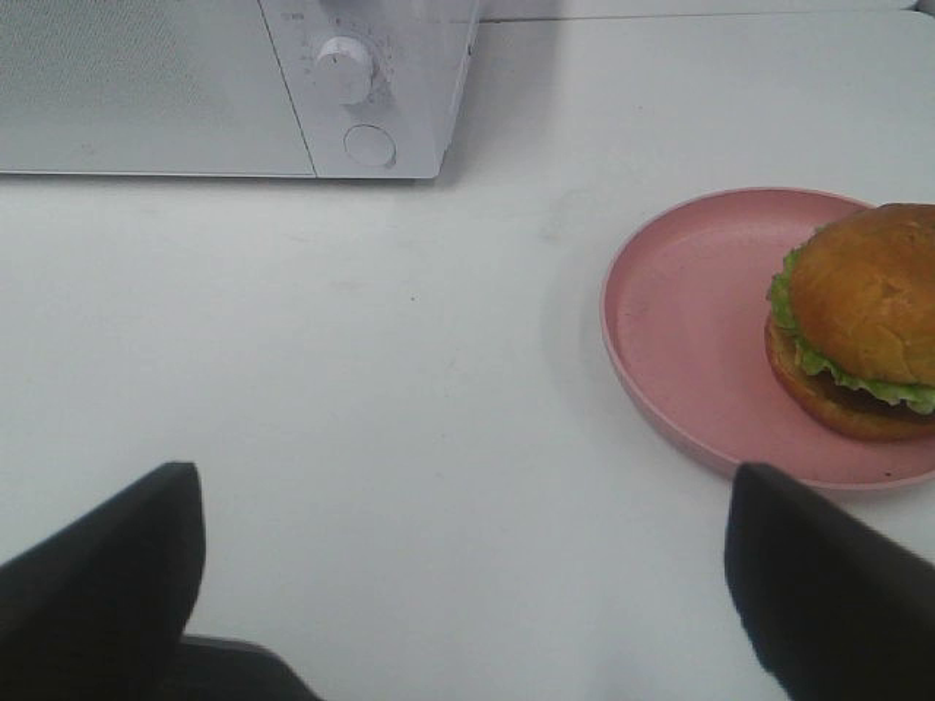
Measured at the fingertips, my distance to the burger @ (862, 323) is 26.9 cm.
